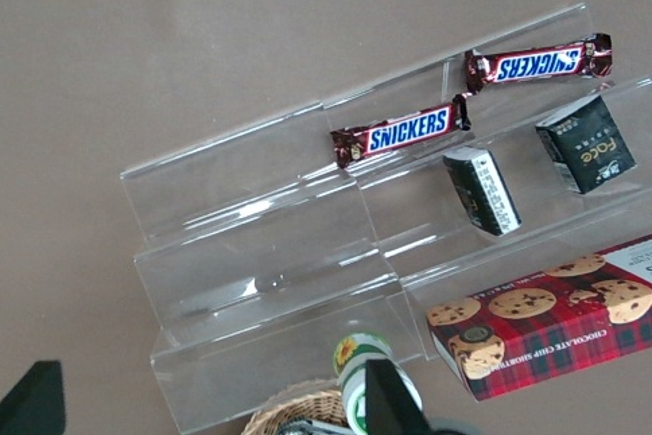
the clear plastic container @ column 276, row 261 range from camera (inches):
21.8
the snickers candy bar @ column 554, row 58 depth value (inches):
20.1
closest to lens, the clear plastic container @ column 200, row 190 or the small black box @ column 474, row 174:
small black box
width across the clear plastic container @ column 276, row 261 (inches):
4.2
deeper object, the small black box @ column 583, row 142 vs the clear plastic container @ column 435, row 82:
clear plastic container
